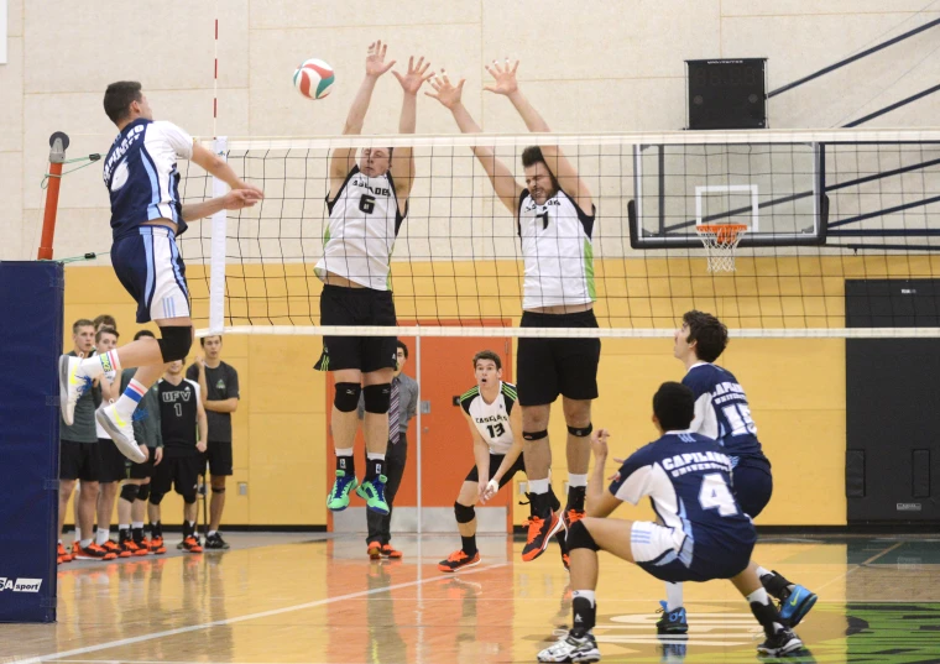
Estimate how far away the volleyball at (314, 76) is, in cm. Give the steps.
Edge pixels: (314, 58), (314, 100)
Actual span: about 28.0 cm
Apparent span = 100 - 58 = 42 px
Focal length: about 2430 px
Depth = focal length * actual span / apparent span = 2430 * 28.0 / 42 = 1620.0 cm
